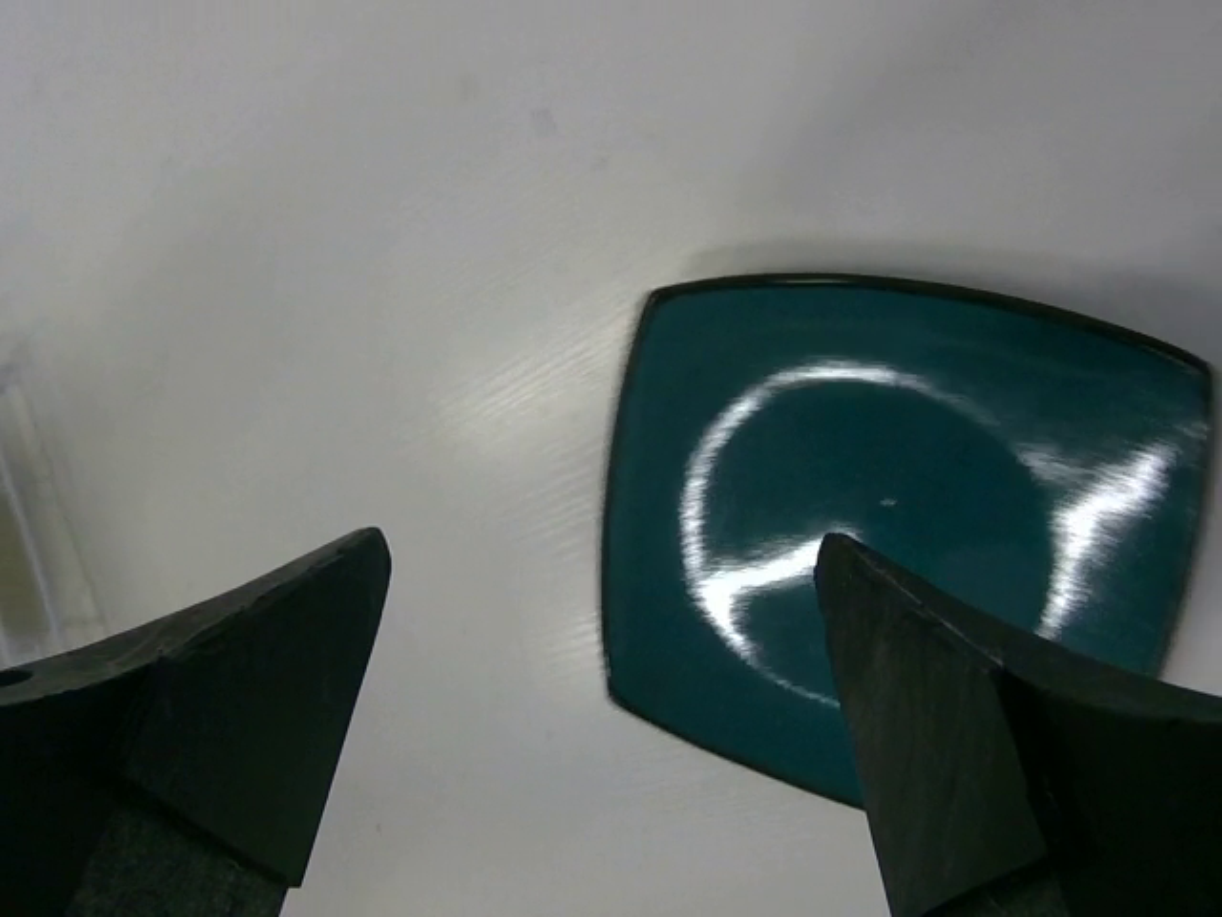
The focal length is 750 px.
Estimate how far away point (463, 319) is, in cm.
31.4
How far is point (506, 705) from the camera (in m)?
0.356
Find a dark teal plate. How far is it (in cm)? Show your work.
Position in the image: (1007, 444)
Edges: (608, 489), (1180, 598)
Apparent size = sqrt((1180 - 608)^2 + (598 - 489)^2) = 582 px
Actual size ≈ 18.3 cm
Depth = focal length * actual size / apparent size = 750 * 18.3 / 582 = 23.6 cm
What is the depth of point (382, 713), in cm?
39.2
